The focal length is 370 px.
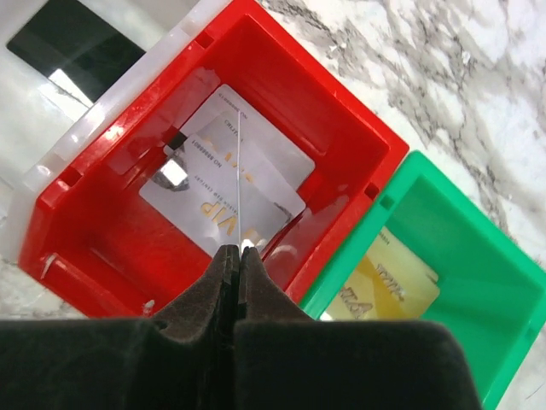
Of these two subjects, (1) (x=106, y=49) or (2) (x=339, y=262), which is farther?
(1) (x=106, y=49)

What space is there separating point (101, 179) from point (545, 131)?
1.168 ft

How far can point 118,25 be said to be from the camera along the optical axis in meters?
0.242

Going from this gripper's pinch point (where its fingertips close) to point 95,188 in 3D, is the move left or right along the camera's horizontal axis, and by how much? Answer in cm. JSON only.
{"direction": "left", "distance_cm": 7.5}

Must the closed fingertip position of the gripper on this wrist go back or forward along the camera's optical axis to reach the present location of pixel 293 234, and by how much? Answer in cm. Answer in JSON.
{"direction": "forward", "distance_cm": 8.7}

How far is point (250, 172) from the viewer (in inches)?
9.84

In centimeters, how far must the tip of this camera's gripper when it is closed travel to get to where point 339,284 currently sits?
5.9

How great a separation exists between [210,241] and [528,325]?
19.0 cm

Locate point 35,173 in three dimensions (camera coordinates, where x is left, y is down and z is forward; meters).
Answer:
(0.102, -0.013, 0.153)

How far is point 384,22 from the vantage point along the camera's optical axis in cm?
29.7

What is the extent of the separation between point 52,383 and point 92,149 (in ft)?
0.490

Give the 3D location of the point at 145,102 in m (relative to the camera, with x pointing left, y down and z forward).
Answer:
(0.059, -0.047, 0.167)

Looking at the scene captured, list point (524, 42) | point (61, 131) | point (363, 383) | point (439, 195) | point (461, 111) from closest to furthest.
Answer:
point (363, 383) < point (439, 195) < point (61, 131) < point (461, 111) < point (524, 42)

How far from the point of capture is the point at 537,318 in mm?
211

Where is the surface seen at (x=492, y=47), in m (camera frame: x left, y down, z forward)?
(-0.187, -0.134, 0.322)

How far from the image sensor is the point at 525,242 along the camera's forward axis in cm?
31.1

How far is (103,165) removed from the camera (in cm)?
16.5

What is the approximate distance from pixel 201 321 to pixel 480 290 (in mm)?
231

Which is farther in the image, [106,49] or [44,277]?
[106,49]

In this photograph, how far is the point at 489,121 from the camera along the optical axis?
1.028 ft

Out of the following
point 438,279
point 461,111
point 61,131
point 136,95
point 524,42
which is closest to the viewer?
point 136,95

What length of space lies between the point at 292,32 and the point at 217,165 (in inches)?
4.62

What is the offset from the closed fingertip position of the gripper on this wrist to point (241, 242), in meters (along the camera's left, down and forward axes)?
(0.009, 0.005, 0.095)

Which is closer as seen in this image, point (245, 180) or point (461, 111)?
point (245, 180)

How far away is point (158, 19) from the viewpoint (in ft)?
0.813

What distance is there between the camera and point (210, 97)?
24.7 cm

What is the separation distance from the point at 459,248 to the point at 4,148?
28.8cm
